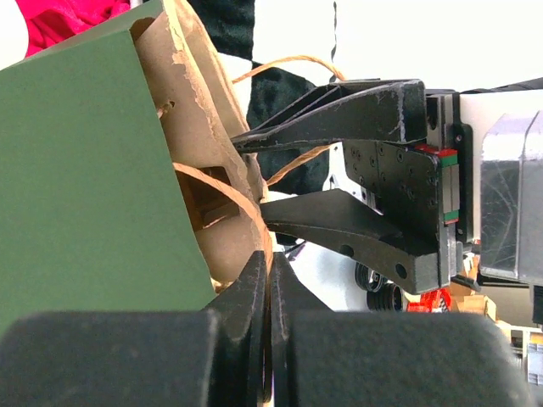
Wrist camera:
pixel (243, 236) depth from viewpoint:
8.0 inches
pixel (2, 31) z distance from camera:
11.7 inches
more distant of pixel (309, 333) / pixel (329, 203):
pixel (329, 203)
